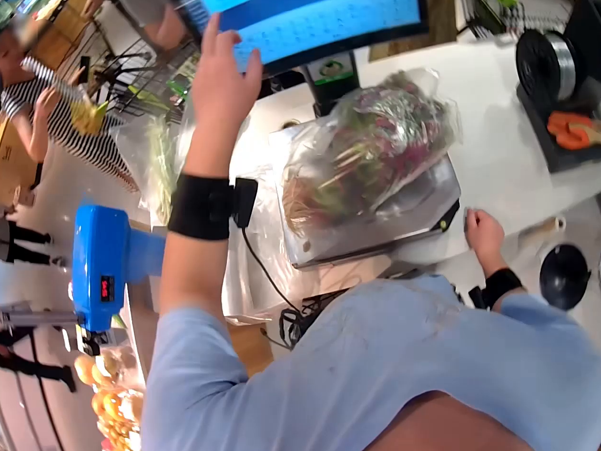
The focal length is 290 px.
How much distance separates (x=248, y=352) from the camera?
1064 millimetres

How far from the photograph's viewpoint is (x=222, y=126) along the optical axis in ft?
1.067

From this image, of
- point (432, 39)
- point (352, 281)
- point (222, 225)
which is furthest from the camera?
point (432, 39)

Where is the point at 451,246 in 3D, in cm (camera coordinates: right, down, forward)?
(35.5, 5.6, 62.9)

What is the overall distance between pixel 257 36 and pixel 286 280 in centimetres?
50.1

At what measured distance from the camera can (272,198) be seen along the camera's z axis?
28.51 inches

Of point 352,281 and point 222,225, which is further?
point 352,281

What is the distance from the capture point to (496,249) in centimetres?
52.2

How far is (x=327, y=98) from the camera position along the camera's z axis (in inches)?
25.49

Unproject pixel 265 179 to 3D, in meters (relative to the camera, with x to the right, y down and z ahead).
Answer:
(-0.088, -0.115, 0.732)

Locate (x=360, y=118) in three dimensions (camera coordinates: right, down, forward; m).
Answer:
(0.098, -0.174, 0.450)

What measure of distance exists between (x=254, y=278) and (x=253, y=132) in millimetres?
423

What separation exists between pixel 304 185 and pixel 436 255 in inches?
14.69

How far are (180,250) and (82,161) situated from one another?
114.5 cm

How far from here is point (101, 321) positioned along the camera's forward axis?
462mm

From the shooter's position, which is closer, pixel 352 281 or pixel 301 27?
pixel 301 27

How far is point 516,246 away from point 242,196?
60.86 inches

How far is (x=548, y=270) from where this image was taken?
1.133 m

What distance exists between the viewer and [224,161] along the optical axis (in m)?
0.348

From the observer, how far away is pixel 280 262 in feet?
2.245

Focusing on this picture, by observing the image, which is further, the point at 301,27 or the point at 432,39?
the point at 432,39

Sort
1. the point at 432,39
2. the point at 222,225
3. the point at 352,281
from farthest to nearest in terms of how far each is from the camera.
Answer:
the point at 432,39
the point at 352,281
the point at 222,225

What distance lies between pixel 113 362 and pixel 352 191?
756 mm
